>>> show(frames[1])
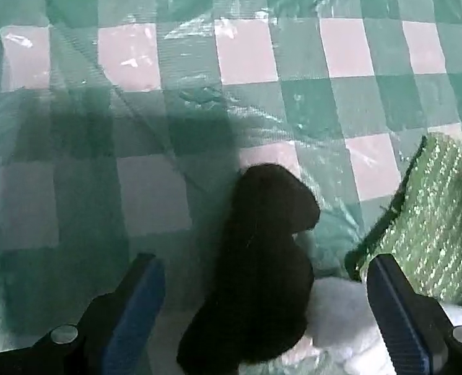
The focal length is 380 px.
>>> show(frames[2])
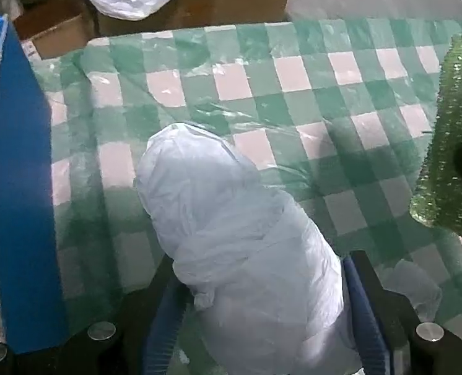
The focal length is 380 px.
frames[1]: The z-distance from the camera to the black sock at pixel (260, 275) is 0.137 m.
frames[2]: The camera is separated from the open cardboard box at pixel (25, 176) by 0.203 m.
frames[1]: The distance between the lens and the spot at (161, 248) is 0.159 m.
